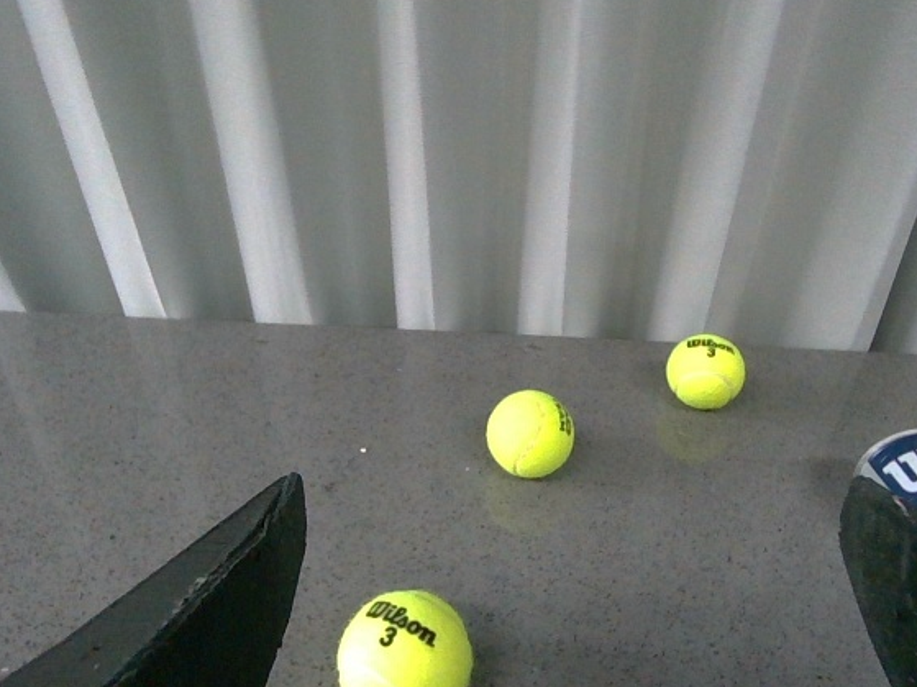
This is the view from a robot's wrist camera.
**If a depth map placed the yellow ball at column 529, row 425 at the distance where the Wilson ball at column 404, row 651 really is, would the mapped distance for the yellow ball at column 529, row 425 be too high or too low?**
too low

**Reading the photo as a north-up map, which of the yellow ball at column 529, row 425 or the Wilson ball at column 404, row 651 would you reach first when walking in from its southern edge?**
the Wilson ball

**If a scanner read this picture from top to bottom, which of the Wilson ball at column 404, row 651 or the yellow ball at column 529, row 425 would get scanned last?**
the Wilson ball

